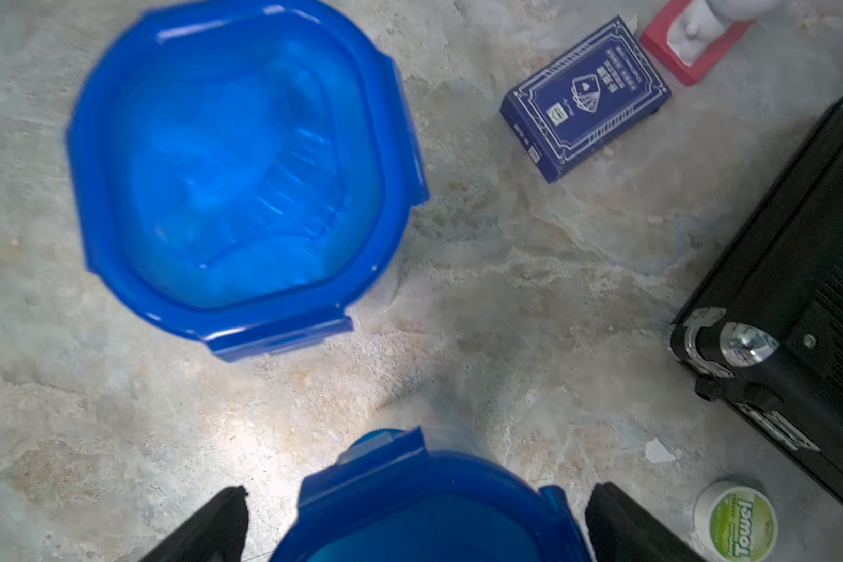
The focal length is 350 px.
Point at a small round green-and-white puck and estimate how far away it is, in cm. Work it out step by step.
Position in the image: (736, 524)
Endpoints: (693, 516), (777, 531)
Size in pixels = √((777 - 693)² + (531 - 516)²) = 85 px
Physical size ≈ 5.2 cm
Depth = focal length × physical size / size in pixels = 350 × 5.2 / 85 = 21.4 cm
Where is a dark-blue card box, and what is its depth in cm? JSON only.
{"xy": [584, 98], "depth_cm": 22.1}
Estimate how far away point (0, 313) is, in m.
0.228
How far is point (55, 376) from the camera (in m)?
0.225
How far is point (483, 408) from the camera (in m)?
0.227
